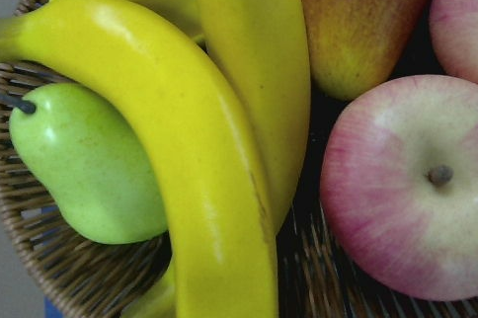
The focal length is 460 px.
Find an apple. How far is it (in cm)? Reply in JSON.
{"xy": [434, 193], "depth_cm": 15.7}
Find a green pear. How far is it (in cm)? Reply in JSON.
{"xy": [76, 143], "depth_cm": 16.9}
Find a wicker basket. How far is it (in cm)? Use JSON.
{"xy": [89, 278], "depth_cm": 20.7}
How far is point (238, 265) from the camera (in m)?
0.147
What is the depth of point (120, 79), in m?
0.162
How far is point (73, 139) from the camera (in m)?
0.168
